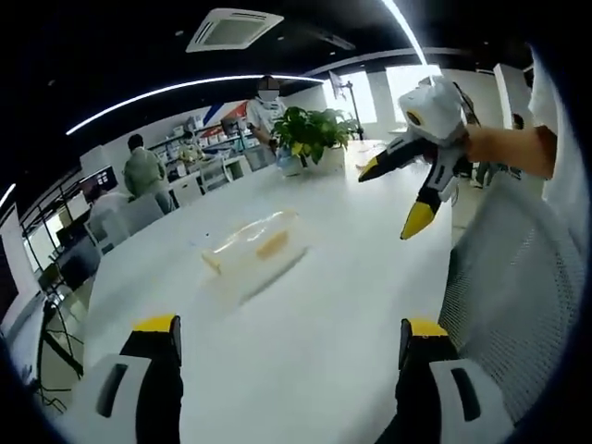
What depth does the camera see point column 390, row 348 at? Roughly is fine. -> roughly 18 cm
What depth does the camera see the white table at pixel column 306, row 370 at? Roughly is fine. -> roughly 18 cm
What depth does the camera see point column 157, row 117 at? Roughly is fine. -> roughly 382 cm
What depth does the camera see the potted plant at pixel column 310, row 134 at? Roughly is fine. -> roughly 75 cm
What depth does the camera see point column 301, row 351 at? Roughly is fine. -> roughly 20 cm
